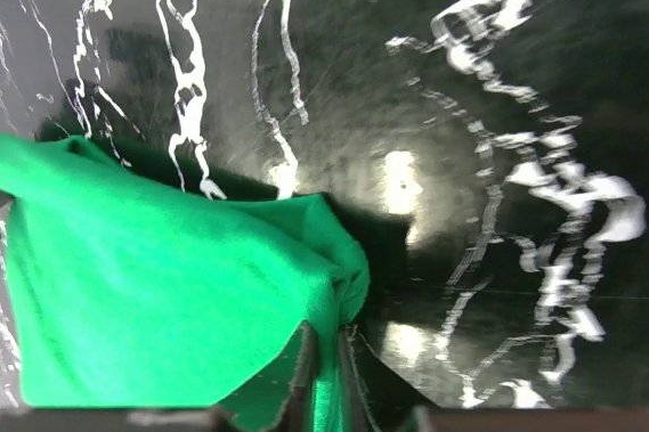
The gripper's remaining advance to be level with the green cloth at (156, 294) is 3.9cm.
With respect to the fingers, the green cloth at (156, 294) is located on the left.
